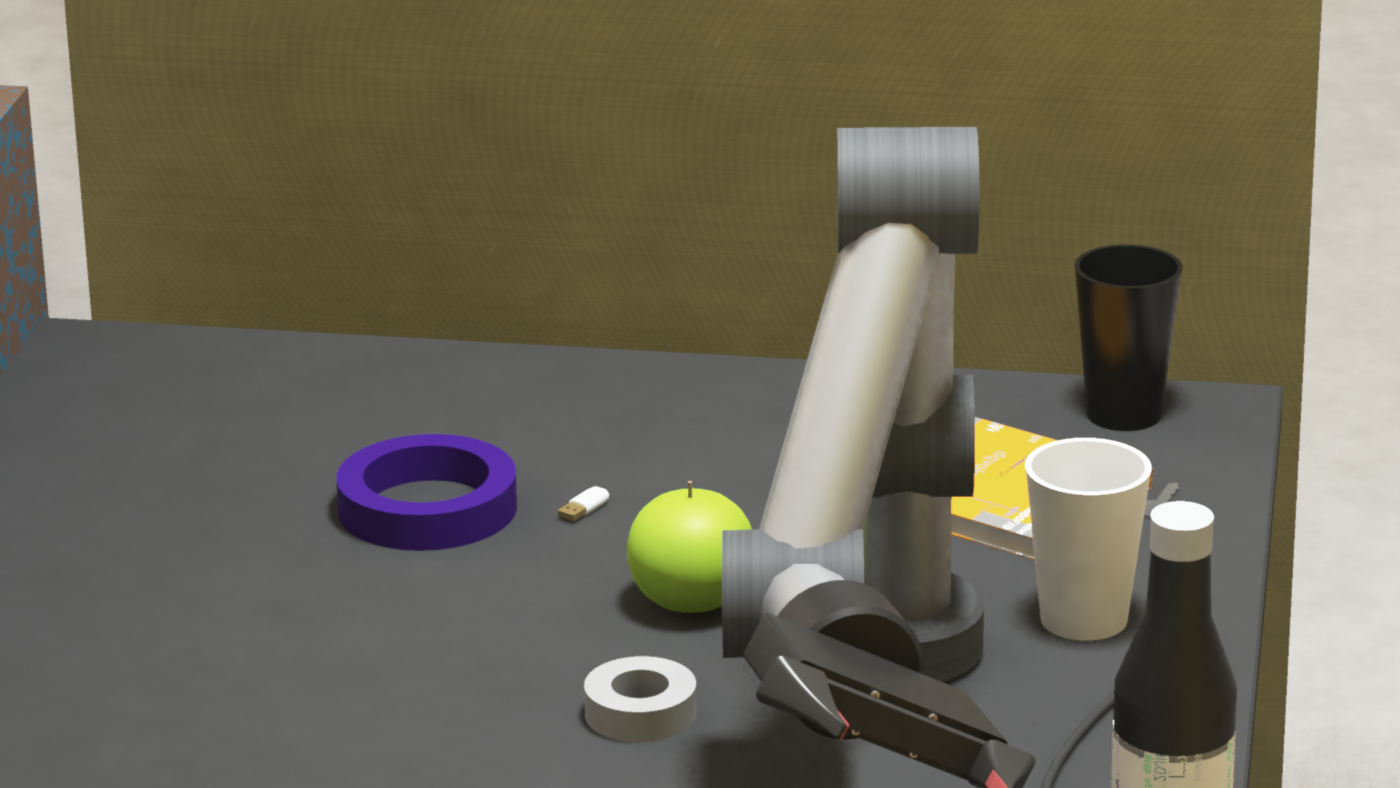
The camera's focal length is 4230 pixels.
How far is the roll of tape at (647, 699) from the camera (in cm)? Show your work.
Physical size ≈ 6.0 cm
Edge pixels: (585, 699), (695, 699)
Size in pixels = 695 − 585 = 110 px
Distance from the camera = focal length × physical size ÷ size in pixels = 4230 × 6.0 ÷ 110 = 230.7 cm
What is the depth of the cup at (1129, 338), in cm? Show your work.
Physical size ≈ 11.6 cm
Edge pixels: (1129, 244), (1129, 430)
Size in pixels = 430 − 244 = 186 px
Distance from the camera = focal length × physical size ÷ size in pixels = 4230 × 11.6 ÷ 186 = 263.8 cm
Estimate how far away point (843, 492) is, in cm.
221.5
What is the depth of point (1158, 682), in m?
2.047
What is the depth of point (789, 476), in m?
2.222
